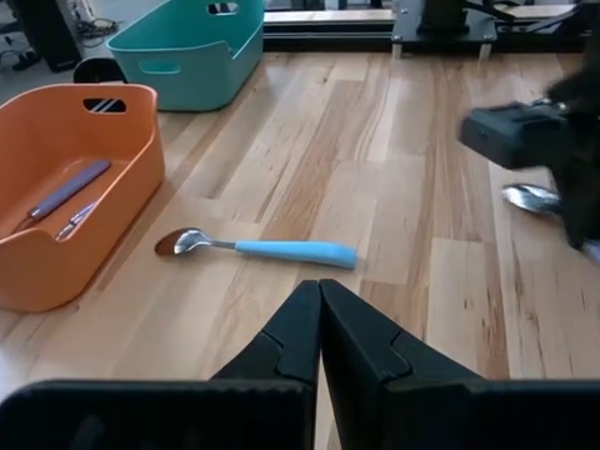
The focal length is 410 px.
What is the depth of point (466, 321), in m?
0.243
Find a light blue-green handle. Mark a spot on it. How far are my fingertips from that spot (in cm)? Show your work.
Where the fingertips would meet: pixel (322, 299), depth ≈ 11.0 cm
Light blue-green handle: pixel (330, 254), depth ≈ 28.0 cm
Ahead = object depth − fingertip depth = 28.0 − 11.0 = 17.0 cm
Right of the fingertips ≈ 2.1 cm
Down from the fingertips ≈ -0.1 cm
Straight-line distance = √(ahead² + right² + down²) = √(17.0² + 2.1² + (-0.1)²) = 17.1 cm
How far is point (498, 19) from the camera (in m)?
0.523
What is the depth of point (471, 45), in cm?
49.7
